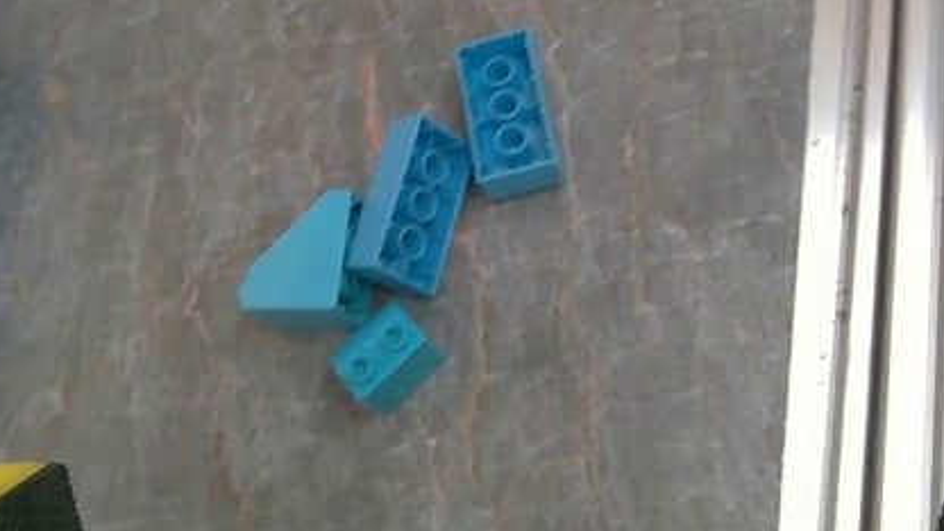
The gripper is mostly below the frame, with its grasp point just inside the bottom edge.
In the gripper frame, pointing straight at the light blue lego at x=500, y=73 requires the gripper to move down.
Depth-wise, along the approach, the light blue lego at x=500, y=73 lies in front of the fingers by 28.2 cm.
